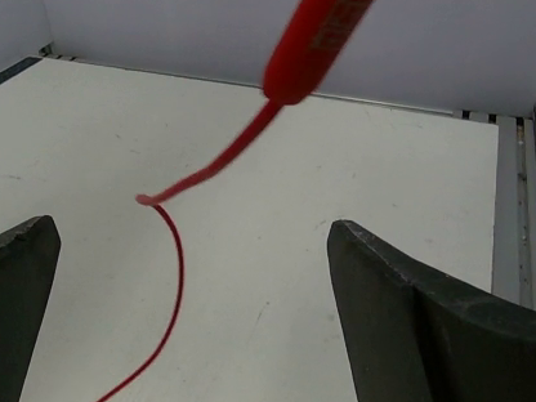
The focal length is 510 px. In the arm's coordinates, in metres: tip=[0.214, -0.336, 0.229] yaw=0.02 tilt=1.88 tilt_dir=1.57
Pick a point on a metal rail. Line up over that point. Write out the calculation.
Metal rail: at (518, 206)
Spot straight below the gripper: below the image
Error right in the image ≈ 0.284 m
Error up in the image ≈ 0.265 m
Image right, in the arm's axes = (cos(yaw), sin(yaw)) = (cos(0.02), sin(0.02)) = (1.000, 0.020)
Image up, in the arm's axes = (-sin(yaw), cos(yaw)) = (-0.020, 1.000)
Move = error right × image right + error up × image up = 0.284 × (1.000, 0.020) + 0.265 × (-0.020, 1.000) = (0.279, 0.271) m
New position = tip + move = (0.214, -0.336) + (0.279, 0.271) = (0.493, -0.065) m
Length of the move = √(0.279² + 0.271²) = 0.389 m
Already lined up (within 0.02 m)? 0.389 ≥ 0.02, so no
